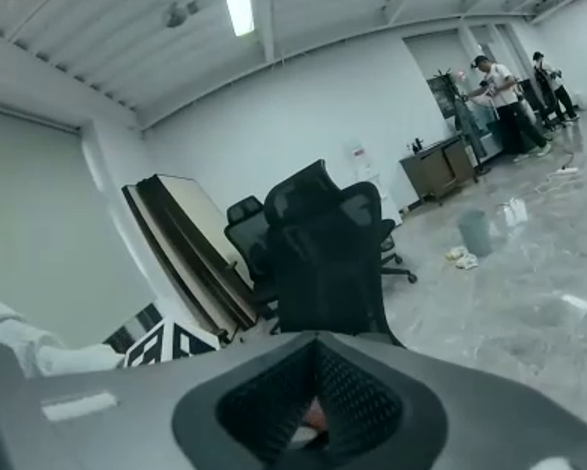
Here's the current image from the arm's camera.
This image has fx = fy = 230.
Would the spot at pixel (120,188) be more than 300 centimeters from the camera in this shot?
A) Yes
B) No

B

